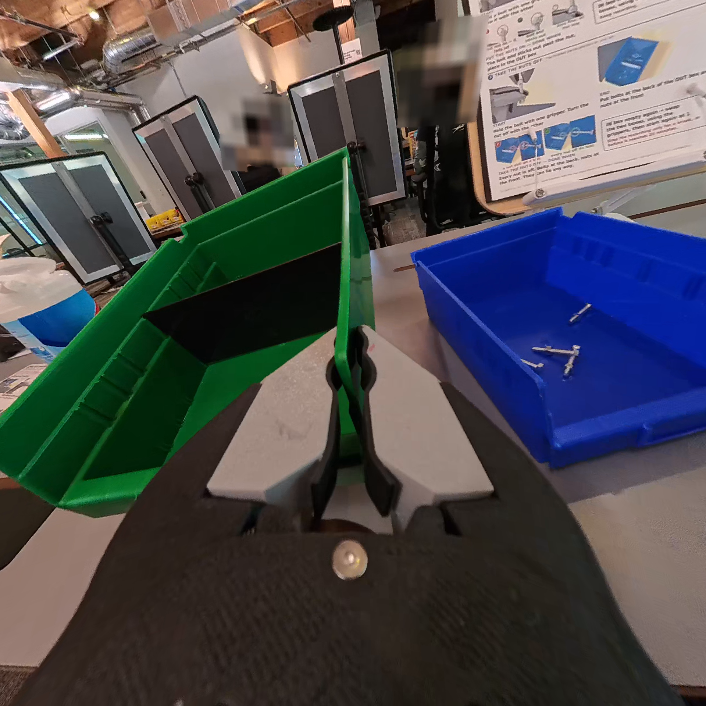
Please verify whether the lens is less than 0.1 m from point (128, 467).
nope
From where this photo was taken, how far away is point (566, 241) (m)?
0.397 m
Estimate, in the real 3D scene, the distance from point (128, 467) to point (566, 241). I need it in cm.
53.3 cm
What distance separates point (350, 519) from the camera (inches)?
9.8 in
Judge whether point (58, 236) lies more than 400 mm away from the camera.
yep
